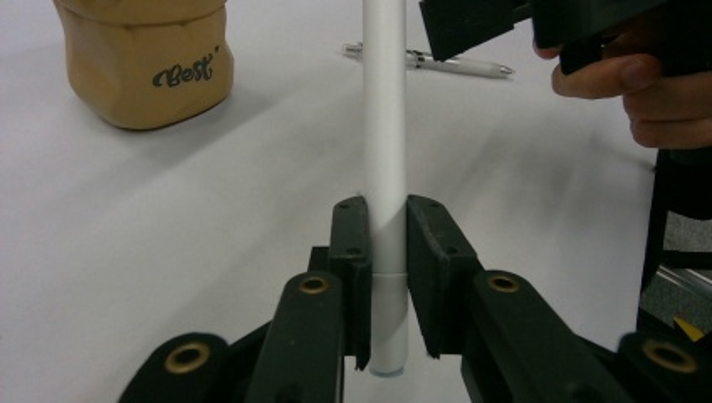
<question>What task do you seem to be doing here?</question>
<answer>Gripping a white marker-like stick</answer>
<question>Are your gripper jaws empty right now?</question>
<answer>No, they're holding something.</answer>
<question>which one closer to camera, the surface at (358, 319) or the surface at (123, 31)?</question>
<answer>the surface at (358, 319)</answer>
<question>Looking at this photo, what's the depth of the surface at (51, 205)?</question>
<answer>16.3 centimetres</answer>
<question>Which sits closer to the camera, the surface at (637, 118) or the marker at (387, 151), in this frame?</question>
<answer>the marker at (387, 151)</answer>
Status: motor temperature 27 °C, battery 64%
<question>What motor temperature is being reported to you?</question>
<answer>The motor temperature is 27 °C.</answer>
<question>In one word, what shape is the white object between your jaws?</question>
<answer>Cylindrical</answer>
